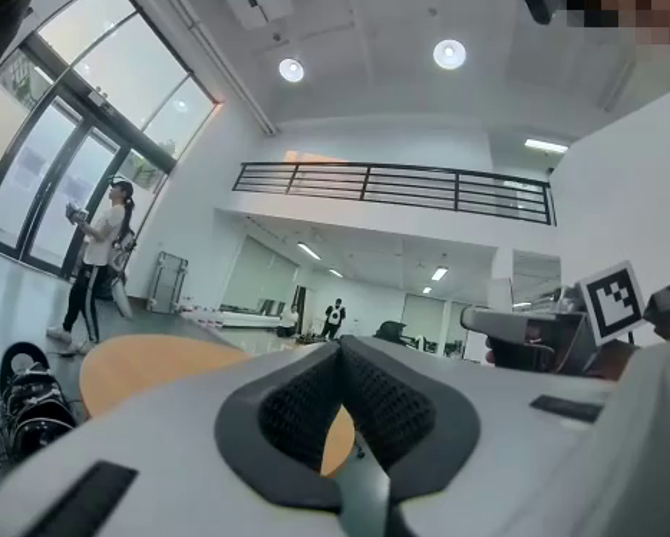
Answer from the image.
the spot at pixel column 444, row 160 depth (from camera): 3.13 meters
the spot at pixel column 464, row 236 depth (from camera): 2.59 meters
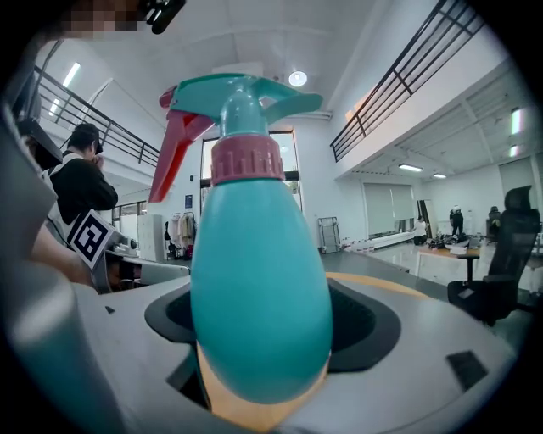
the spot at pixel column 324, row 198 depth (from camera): 3.80 meters
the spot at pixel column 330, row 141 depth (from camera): 3.83 meters
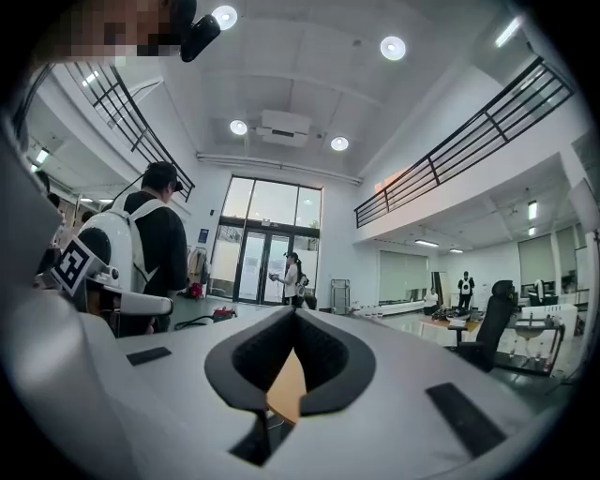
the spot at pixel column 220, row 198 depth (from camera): 4.26 meters
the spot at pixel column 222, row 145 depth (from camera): 4.46 meters
